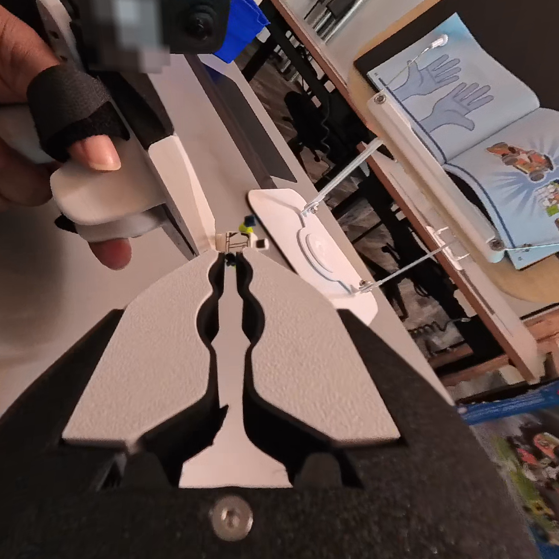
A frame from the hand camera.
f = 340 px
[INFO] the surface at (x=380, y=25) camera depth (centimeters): 441.7
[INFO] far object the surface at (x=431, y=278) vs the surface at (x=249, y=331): surface at (x=431, y=278)
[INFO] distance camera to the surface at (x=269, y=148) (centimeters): 59.2
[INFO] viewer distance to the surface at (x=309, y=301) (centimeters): 10.1
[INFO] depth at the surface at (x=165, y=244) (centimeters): 27.5
